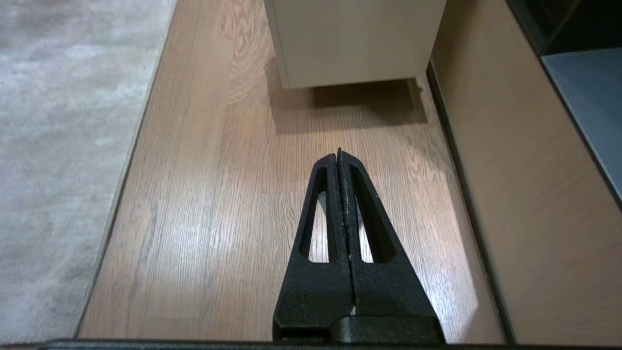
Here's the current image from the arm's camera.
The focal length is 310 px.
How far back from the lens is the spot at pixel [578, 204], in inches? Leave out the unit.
15.8
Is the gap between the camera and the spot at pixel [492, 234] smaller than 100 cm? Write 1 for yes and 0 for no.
1
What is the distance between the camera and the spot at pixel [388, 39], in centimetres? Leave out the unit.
71.9
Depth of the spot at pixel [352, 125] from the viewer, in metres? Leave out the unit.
0.883
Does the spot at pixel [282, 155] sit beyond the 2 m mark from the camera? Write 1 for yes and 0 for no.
0
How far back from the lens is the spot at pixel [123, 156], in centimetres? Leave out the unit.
90.0
